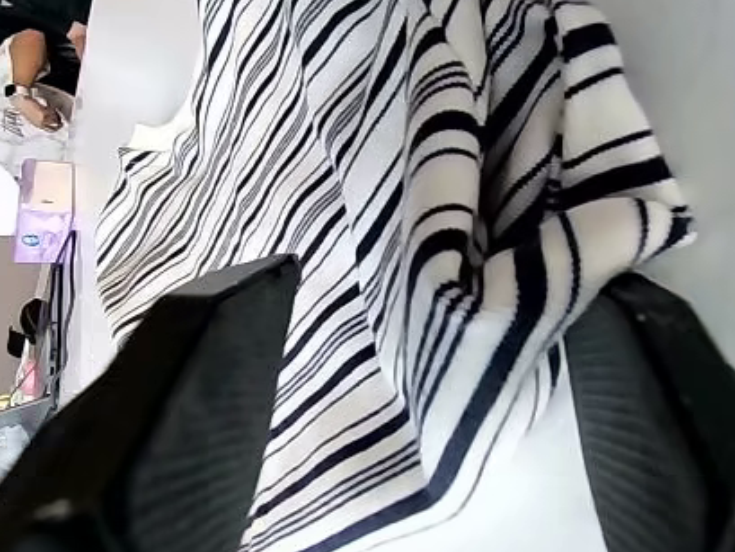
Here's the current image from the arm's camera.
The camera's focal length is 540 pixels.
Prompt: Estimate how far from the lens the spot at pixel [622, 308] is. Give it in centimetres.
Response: 6.7 cm

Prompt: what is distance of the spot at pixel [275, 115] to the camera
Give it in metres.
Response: 0.206 m

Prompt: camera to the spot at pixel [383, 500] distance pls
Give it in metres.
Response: 0.137 m

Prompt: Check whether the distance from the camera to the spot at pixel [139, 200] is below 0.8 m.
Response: yes

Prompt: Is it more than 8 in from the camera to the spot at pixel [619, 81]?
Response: no

